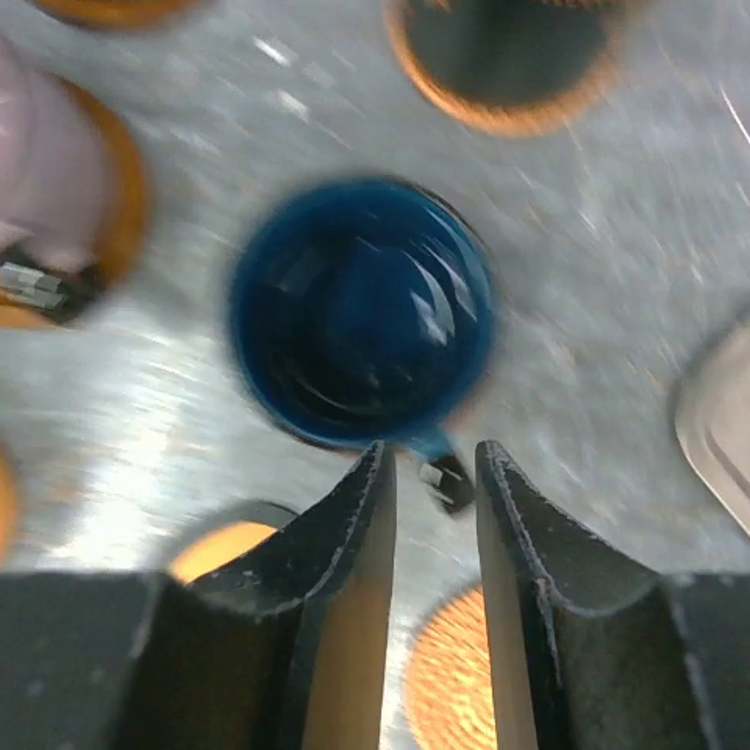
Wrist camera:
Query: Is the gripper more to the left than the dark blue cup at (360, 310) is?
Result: no
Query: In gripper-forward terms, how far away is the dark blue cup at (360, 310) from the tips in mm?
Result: 128mm
